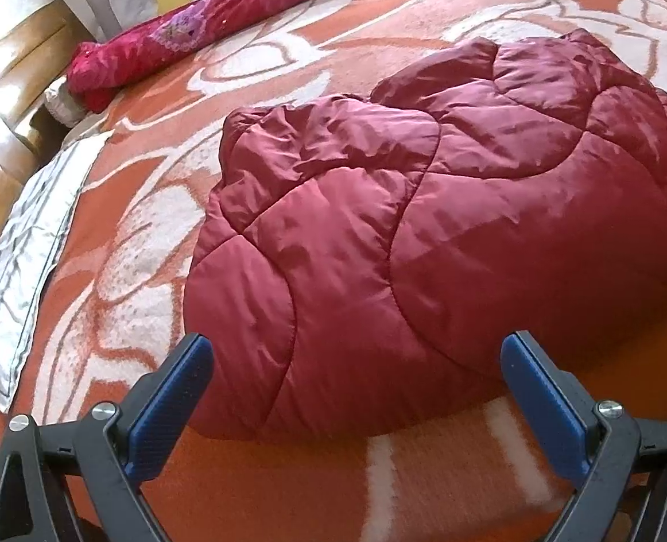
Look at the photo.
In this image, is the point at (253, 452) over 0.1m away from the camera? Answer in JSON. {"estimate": true}
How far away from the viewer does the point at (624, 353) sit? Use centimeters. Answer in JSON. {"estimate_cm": 19.2}
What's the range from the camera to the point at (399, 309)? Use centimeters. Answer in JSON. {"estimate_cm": 19.2}
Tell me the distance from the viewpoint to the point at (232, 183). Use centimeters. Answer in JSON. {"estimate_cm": 29.6}
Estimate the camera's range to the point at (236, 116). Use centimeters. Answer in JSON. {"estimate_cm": 32.8}
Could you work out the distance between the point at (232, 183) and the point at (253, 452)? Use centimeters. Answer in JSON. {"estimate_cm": 22.9}
